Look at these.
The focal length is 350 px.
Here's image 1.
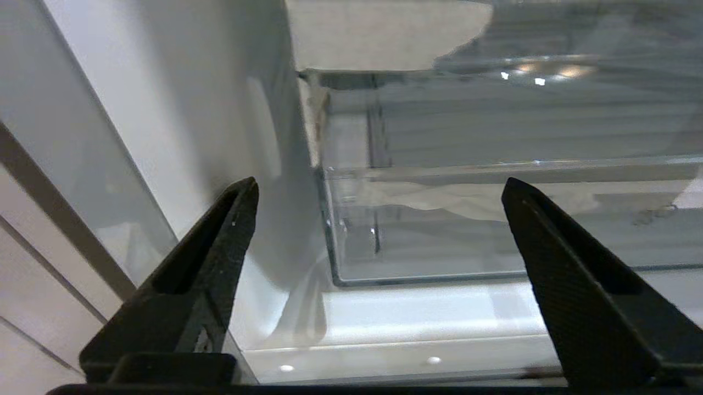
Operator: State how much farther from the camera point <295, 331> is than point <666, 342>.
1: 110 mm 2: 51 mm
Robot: 1
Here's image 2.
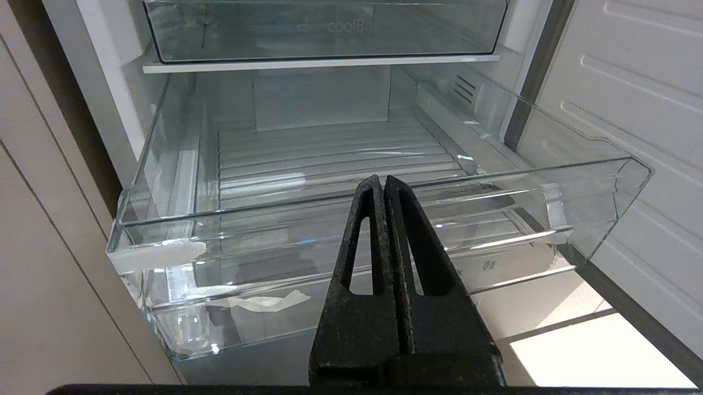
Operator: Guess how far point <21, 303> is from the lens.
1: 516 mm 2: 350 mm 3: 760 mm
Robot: 1
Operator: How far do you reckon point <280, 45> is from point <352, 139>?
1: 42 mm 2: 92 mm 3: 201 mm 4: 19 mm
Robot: 3
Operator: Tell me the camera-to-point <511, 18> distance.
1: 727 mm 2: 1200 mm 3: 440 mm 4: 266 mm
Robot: 3
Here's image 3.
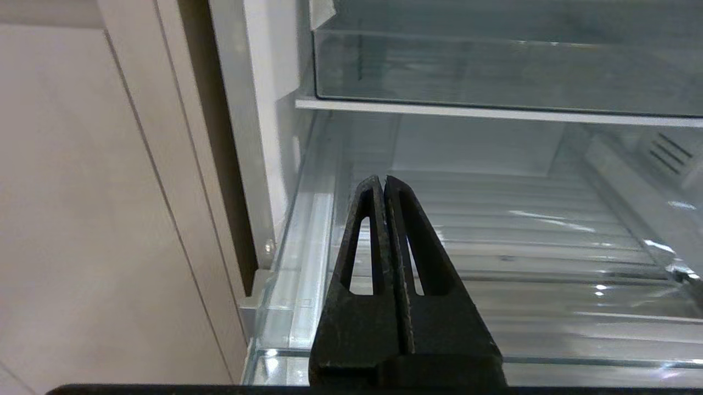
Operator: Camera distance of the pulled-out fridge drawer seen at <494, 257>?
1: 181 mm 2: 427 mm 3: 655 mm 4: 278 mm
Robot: 2
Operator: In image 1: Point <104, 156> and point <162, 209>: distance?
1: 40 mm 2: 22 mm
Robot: 2
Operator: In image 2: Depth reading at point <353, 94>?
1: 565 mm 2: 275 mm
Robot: 1
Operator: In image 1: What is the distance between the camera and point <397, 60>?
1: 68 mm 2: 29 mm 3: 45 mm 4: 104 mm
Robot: 4
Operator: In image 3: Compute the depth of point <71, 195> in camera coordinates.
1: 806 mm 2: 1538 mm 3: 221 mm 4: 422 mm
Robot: 4
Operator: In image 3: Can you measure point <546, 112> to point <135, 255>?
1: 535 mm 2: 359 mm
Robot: 1
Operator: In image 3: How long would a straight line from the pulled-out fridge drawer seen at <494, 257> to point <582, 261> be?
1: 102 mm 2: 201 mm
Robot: 1
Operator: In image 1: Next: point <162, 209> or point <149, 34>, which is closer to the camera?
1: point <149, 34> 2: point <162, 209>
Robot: 1
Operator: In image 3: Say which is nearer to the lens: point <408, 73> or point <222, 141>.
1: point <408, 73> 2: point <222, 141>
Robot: 1
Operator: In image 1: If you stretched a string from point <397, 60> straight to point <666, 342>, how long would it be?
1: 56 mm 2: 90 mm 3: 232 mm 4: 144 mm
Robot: 2
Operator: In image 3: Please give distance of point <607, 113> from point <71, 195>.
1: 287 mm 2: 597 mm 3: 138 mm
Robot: 2
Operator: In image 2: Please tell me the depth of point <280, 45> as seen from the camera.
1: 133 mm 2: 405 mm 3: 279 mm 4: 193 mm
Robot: 2
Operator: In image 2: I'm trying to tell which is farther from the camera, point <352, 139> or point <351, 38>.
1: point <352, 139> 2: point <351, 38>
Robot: 1
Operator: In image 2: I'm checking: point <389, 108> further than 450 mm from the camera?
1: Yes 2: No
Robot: 1
